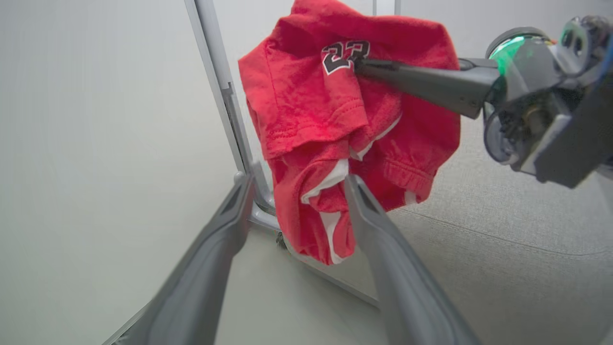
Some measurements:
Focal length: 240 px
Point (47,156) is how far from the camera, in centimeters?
about 37.4 cm
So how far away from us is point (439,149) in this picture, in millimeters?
about 168 mm
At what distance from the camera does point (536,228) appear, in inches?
about 11.1 in
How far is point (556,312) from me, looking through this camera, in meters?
about 0.260 m
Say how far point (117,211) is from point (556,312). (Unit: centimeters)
about 74.0 cm
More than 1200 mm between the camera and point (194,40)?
no
